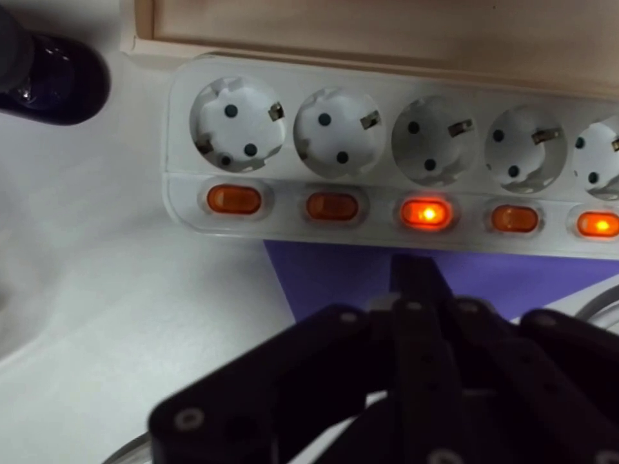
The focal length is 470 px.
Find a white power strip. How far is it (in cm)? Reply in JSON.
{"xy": [598, 178], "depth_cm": 23.6}
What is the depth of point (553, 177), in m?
0.22
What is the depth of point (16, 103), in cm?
20.7
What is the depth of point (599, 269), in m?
0.26
